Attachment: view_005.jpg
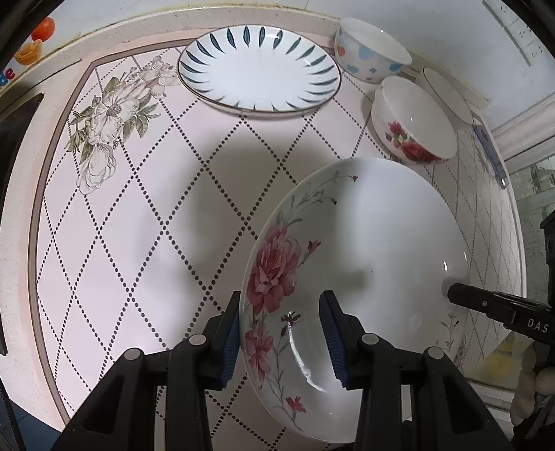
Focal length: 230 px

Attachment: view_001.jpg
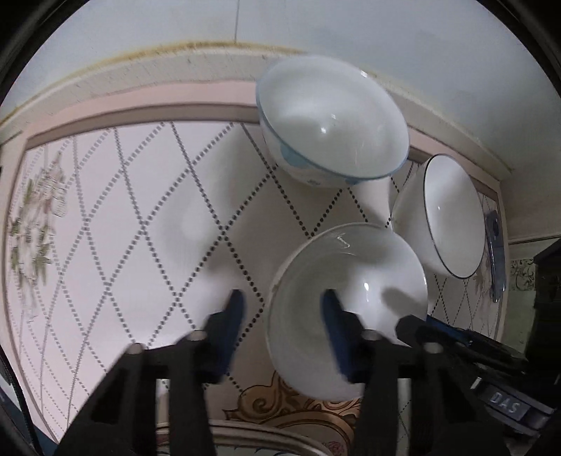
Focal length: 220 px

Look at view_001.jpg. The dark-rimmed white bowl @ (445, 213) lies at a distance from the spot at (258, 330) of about 9.8 inches.
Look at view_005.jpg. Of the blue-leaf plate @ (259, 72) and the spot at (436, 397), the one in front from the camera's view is the spot at (436, 397).
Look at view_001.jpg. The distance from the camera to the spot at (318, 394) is 4.0 inches.
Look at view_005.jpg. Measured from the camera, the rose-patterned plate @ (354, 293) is 6.0 inches away.
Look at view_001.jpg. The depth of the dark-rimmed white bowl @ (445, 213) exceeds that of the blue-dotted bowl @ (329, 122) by 1.1 inches.
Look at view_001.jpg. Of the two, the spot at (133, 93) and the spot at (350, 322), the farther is the spot at (133, 93).
